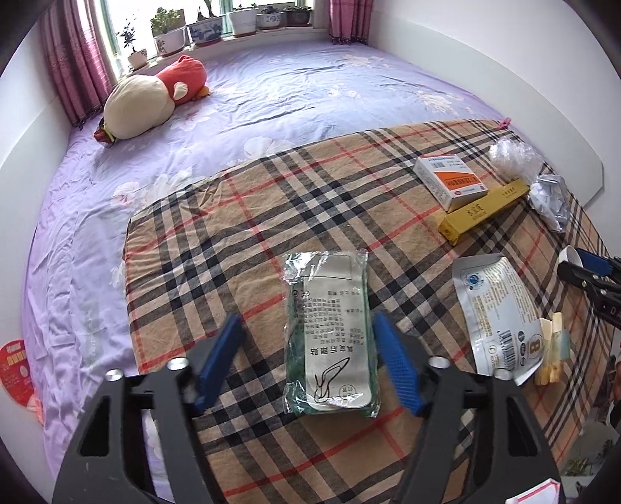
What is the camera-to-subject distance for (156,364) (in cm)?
10.7

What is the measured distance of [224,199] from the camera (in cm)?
16.8

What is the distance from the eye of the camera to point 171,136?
0.645 metres

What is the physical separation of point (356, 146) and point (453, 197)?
0.100 metres

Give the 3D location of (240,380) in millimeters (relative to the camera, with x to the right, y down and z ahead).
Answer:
(-35, 64, 106)

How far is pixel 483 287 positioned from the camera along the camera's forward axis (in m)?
0.119

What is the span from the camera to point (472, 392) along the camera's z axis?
5.8cm

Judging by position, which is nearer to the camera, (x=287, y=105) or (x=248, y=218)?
(x=248, y=218)

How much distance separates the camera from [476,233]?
151 millimetres

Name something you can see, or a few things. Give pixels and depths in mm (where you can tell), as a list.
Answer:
- silver foil pouch [495,314]: 108 mm
- clear plastic packet [330,337]
- plaid blanket [271,216]: 159 mm

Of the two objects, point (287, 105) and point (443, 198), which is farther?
point (287, 105)

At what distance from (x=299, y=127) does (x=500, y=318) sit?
686 millimetres

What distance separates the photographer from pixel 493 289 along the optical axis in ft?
0.376

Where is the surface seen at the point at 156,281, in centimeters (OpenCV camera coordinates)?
(-10.1, 1.7, 13.5)

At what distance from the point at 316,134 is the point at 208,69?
39.38 inches

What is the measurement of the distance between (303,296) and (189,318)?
0.068 meters

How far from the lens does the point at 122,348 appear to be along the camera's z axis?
30.1 centimetres

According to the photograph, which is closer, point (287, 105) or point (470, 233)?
point (470, 233)
